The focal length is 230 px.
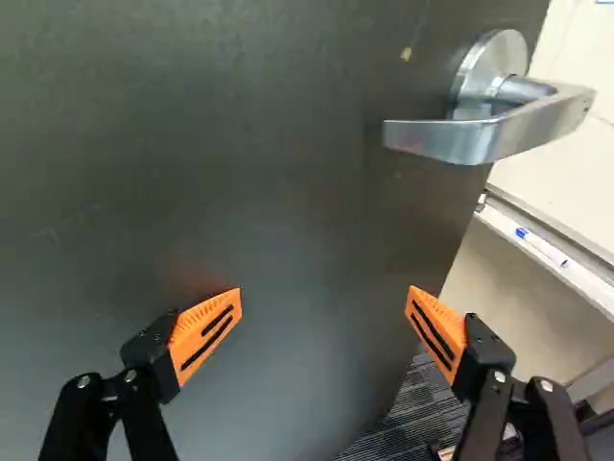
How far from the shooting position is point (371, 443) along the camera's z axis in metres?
0.774

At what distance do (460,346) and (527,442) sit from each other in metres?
0.043

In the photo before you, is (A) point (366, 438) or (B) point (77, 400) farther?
(A) point (366, 438)

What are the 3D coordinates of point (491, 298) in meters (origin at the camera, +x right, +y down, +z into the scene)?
(0.642, 0.210, 0.825)

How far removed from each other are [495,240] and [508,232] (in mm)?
241

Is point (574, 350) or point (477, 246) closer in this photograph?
point (574, 350)

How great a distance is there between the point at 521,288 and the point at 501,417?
855mm

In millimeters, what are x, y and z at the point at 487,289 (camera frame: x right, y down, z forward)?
(634, 181, 833)

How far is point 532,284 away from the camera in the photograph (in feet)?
2.204

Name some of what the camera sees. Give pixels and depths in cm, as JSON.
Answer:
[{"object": "pale ledge", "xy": [576, 280], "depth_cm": 42.2}, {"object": "pen", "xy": [543, 248], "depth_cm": 49.8}]

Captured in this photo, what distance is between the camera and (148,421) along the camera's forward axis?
84 millimetres

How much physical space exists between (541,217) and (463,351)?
619 millimetres

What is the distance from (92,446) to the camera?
81 mm

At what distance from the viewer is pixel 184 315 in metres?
0.140

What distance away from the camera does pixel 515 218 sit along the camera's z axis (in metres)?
0.578

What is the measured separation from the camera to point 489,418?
86 mm

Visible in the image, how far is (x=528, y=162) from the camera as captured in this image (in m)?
0.535

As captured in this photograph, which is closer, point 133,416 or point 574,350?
point 133,416
